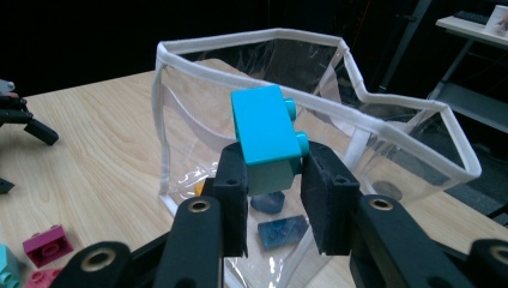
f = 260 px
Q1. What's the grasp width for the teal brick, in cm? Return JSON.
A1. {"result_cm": 2.0}

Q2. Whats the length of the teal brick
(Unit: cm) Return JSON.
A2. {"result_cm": 4.4}

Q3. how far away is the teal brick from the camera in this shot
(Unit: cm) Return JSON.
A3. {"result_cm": 9.3}

